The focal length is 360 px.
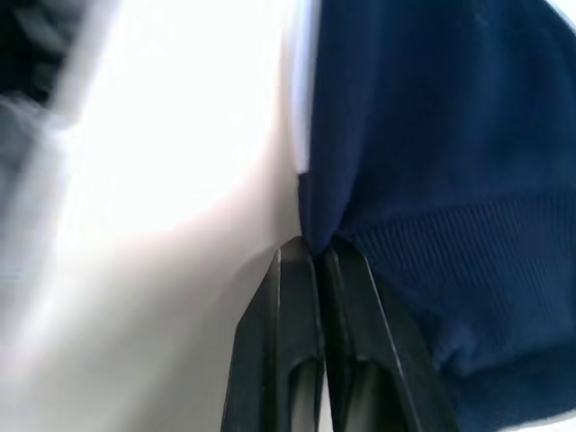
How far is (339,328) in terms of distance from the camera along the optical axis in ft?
0.204

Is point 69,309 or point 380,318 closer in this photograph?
point 380,318

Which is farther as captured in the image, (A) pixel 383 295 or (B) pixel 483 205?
(B) pixel 483 205

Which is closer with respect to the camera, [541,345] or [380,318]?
[380,318]

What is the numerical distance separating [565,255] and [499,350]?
3.7 centimetres

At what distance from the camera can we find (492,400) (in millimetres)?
90

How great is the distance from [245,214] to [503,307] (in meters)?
0.073

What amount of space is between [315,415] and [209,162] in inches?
2.74

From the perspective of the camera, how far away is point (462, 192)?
0.099 m

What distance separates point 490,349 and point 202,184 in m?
0.088

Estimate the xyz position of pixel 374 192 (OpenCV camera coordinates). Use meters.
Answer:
(0.024, -0.006, 0.093)

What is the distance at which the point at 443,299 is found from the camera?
0.092 meters

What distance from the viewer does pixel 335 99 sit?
96 millimetres

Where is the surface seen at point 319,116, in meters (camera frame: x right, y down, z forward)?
(0.010, -0.026, 0.095)

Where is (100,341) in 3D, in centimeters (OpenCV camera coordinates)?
(-4.5, 3.1, 8.6)

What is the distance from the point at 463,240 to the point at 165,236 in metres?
0.081

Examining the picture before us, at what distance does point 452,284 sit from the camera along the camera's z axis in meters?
0.094

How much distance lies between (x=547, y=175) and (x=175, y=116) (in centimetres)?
11.4

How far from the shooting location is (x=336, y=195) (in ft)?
0.295

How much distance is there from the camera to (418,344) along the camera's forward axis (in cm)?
5.8

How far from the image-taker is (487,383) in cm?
9.1
